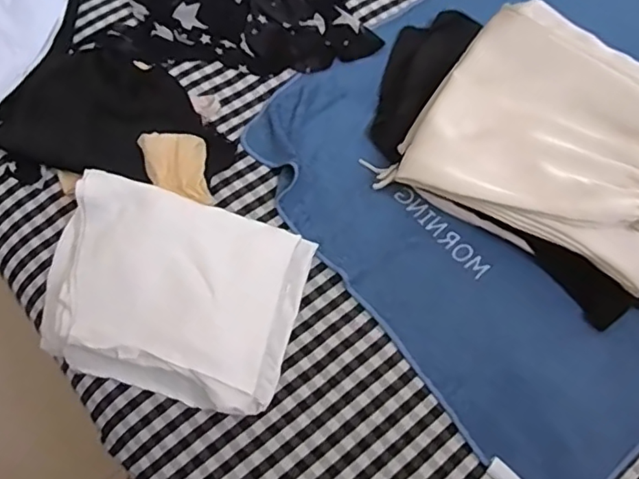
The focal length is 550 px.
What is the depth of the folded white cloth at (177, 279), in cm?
64.7
